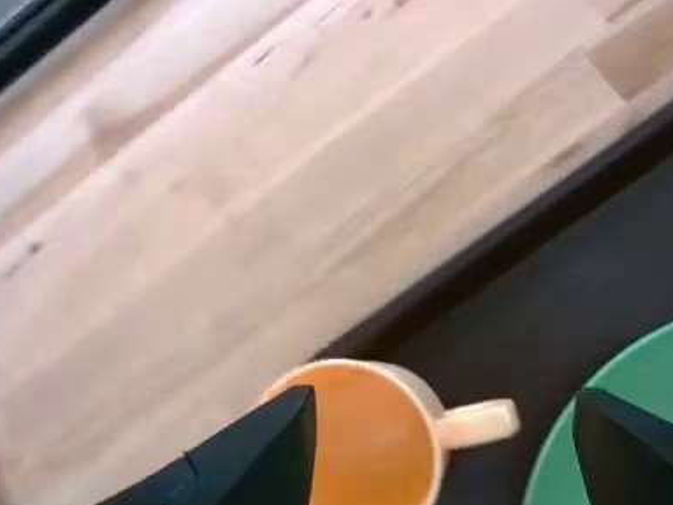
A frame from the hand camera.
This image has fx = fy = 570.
gripper-frame in-plane TCP move to the orange mug: left by 0.032 m, then down by 0.092 m
forward distance from the jaw tips along the approach axis to the orange mug: 0.124 m
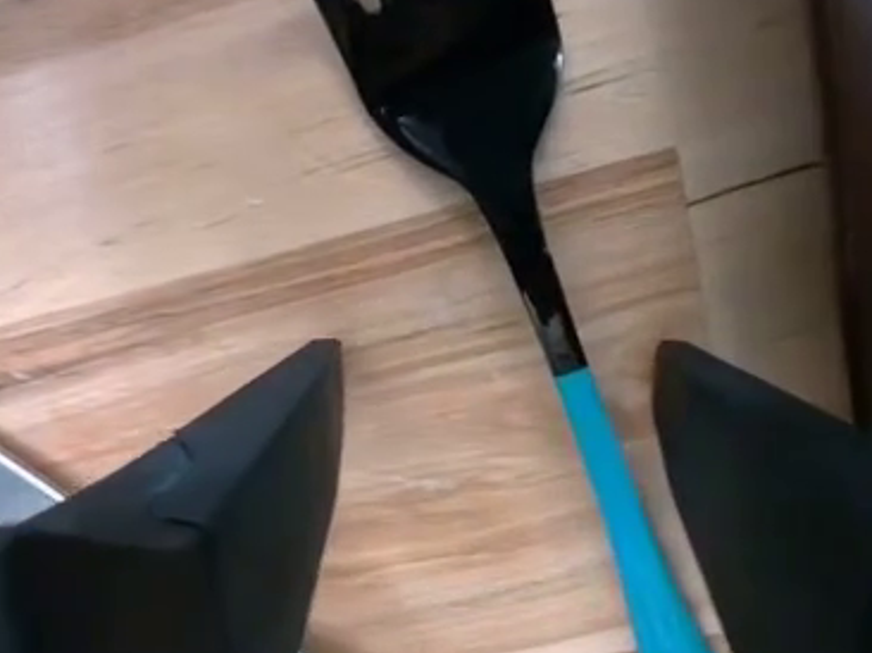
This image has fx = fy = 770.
gripper-frame in-plane TCP move to the teal handle: right by 0.015 m, then down by 0.017 m
